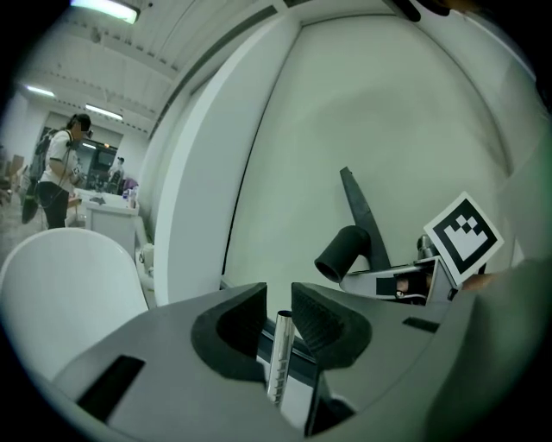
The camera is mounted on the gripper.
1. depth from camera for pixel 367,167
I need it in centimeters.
23.6 cm
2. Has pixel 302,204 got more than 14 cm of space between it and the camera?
Yes
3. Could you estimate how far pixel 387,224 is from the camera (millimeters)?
208 mm
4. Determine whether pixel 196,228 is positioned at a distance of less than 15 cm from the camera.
No
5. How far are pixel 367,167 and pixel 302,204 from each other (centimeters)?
17.0 cm
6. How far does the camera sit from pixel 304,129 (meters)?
0.324 m
